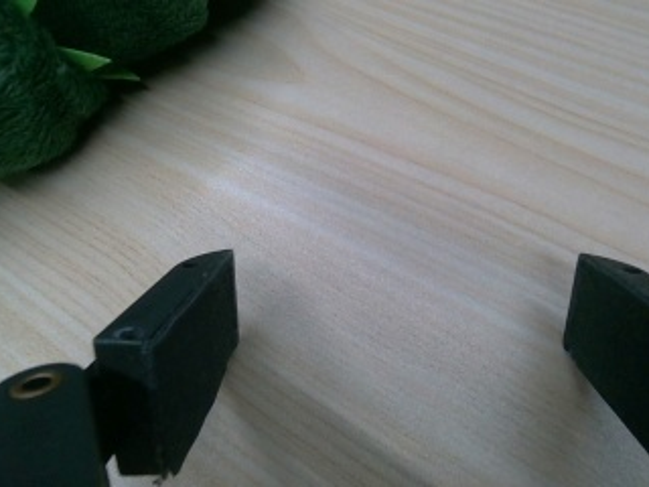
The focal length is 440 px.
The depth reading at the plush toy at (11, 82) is 11.1 centimetres.
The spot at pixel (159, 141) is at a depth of 13.7 centimetres.
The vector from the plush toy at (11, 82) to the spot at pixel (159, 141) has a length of 3.7 centimetres.
